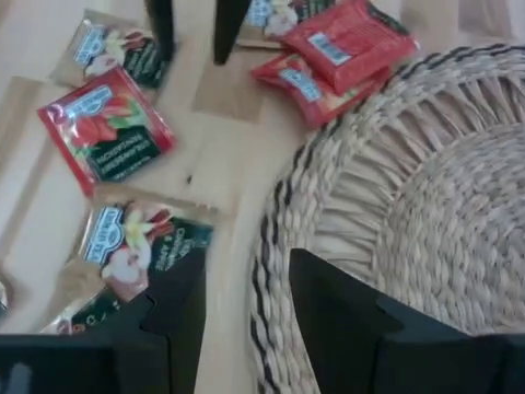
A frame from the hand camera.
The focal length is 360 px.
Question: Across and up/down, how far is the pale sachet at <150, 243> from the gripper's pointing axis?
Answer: Left by 1.9 in, then down by 1.5 in.

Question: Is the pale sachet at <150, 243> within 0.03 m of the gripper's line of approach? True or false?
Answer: False.

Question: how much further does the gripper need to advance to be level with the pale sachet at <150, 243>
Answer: Roughly 3.2 in.

